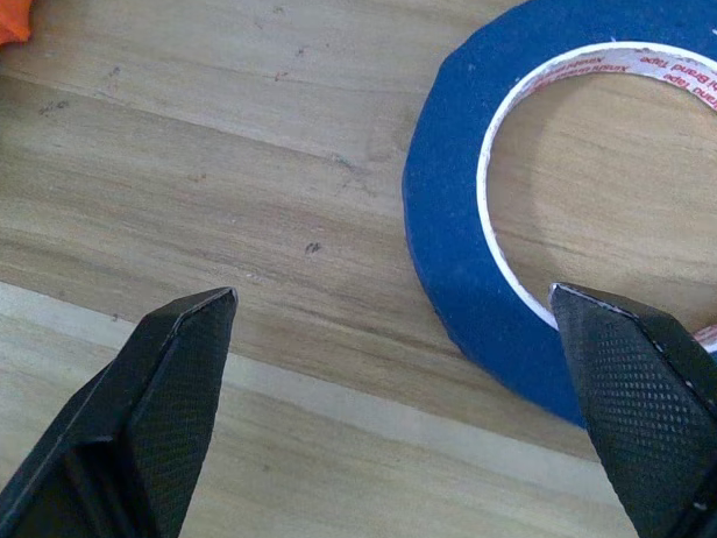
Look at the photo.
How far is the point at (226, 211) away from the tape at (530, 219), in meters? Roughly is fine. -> 0.09m
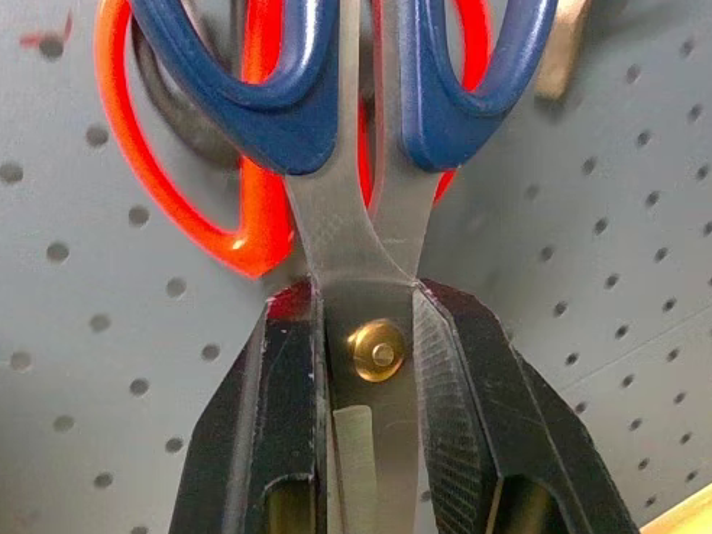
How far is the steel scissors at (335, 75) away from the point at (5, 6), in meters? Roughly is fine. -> 0.12m
